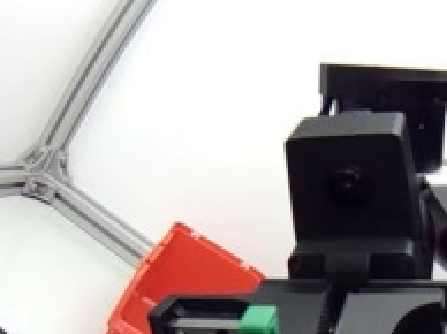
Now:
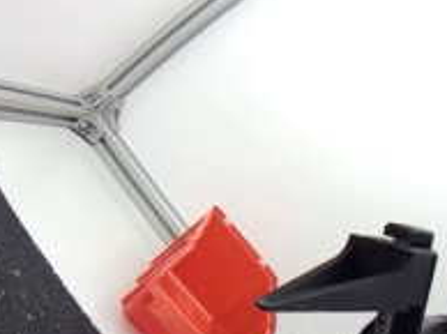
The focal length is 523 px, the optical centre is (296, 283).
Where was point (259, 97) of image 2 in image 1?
[193, 101]
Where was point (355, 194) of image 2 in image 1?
hidden
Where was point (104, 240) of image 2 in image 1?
[75, 292]
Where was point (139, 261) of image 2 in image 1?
[112, 302]
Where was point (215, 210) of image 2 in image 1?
[178, 226]
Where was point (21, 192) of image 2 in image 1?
out of view
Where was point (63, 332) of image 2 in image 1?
out of view
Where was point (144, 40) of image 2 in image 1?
[64, 85]
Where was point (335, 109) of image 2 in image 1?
[273, 86]
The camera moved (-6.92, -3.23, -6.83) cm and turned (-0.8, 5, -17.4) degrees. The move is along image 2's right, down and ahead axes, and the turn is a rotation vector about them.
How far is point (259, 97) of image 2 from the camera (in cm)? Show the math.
Same point in image 1: (193, 101)
Lens distortion: too large to triangulate
Estimated depth ≈ 81.4 cm
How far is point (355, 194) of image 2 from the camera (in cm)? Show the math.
Same point in image 1: hidden, so can't triangulate
Estimated depth ≈ 83.1 cm
